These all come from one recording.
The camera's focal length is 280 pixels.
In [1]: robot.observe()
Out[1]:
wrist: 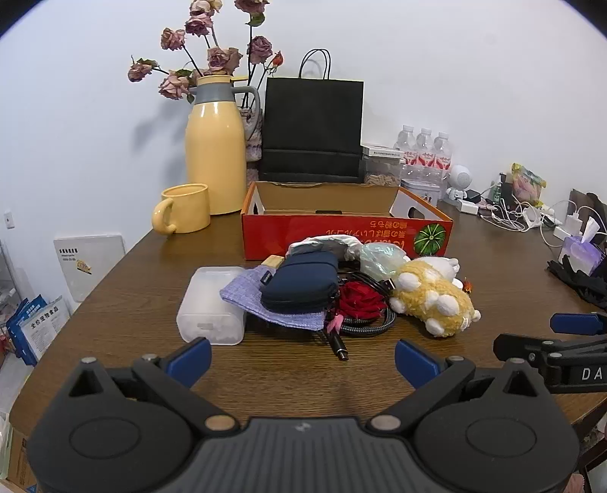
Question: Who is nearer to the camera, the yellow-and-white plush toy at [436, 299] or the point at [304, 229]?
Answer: the yellow-and-white plush toy at [436, 299]

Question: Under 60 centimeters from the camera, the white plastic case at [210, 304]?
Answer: yes

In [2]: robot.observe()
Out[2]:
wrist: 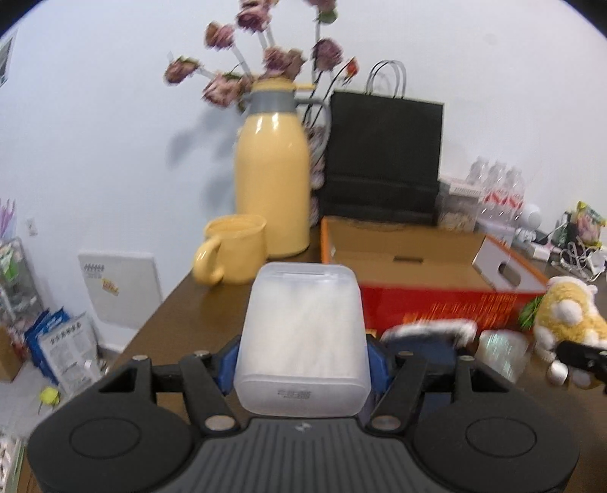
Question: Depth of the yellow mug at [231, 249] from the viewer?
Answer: ~39.2 centimeters

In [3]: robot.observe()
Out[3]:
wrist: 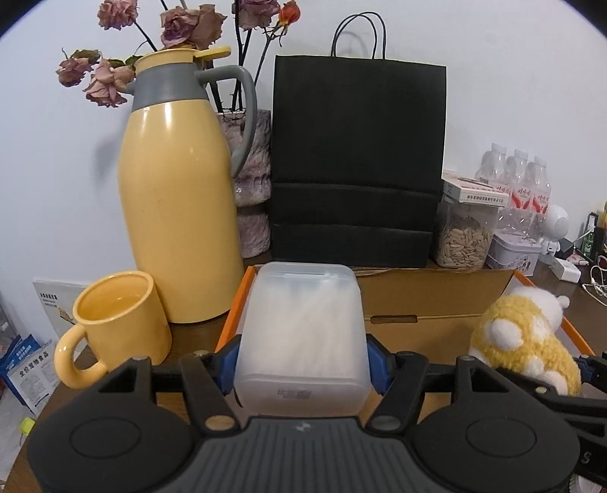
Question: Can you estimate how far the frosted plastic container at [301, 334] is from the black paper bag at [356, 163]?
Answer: ~32.5 centimeters

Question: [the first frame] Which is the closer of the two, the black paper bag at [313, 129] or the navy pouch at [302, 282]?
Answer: the navy pouch

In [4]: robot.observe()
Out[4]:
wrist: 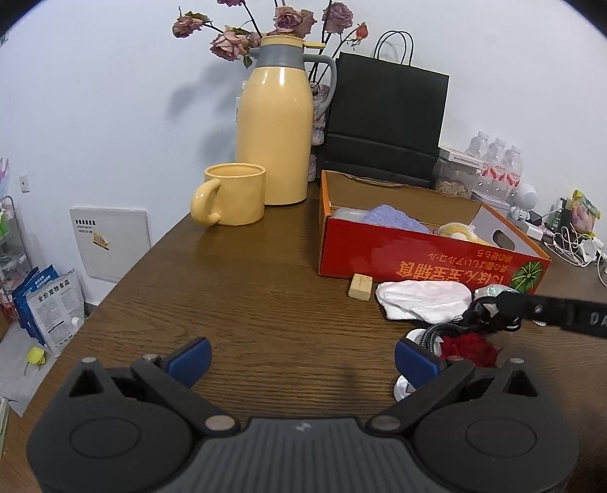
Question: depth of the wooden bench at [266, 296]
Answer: ~28.0 centimeters

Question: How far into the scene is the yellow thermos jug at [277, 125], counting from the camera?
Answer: ~41.7 centimeters

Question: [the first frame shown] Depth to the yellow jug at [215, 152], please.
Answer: ~52.4 centimeters

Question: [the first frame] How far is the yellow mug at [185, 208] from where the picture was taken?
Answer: ~47.8 centimeters

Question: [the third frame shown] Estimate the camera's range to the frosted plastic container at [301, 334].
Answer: ~12.8 centimeters

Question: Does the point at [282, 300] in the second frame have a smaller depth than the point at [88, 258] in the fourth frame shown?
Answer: yes

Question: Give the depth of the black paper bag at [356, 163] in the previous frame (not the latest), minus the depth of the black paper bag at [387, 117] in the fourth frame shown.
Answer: -15.3 centimeters

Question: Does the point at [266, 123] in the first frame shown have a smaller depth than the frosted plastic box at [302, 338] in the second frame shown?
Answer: no

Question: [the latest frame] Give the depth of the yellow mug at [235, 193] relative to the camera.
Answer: ~38.2 centimeters

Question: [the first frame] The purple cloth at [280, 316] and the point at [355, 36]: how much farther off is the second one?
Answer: ~34.9 centimeters

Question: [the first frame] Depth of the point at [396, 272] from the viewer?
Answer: ~30.2 centimeters

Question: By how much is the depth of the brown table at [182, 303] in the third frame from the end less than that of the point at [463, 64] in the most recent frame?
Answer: 13.9 centimeters

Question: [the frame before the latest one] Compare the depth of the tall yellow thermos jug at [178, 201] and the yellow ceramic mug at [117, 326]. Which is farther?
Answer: the tall yellow thermos jug

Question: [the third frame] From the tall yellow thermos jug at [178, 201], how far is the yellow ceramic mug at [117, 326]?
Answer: ~13.5 centimeters

